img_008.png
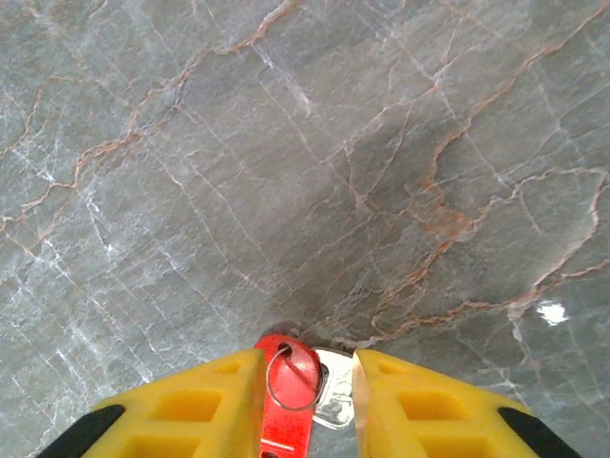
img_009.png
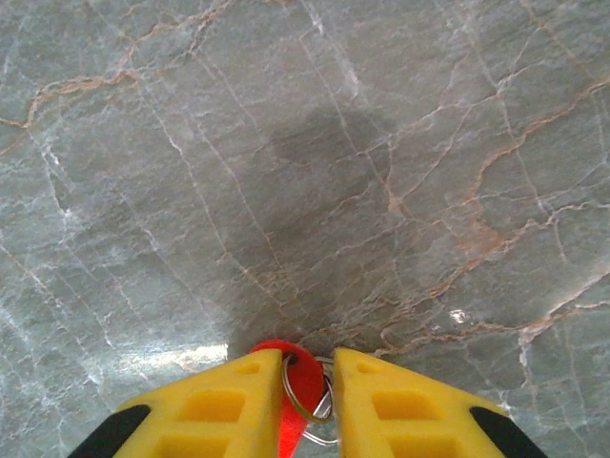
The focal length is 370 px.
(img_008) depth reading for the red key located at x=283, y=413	4 in
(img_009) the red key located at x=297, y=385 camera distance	4 in
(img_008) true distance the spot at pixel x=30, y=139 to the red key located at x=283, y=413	5 in
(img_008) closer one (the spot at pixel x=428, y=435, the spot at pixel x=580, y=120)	the spot at pixel x=428, y=435
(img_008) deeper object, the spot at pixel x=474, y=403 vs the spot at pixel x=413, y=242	the spot at pixel x=413, y=242
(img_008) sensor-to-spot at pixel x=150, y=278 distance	5 in
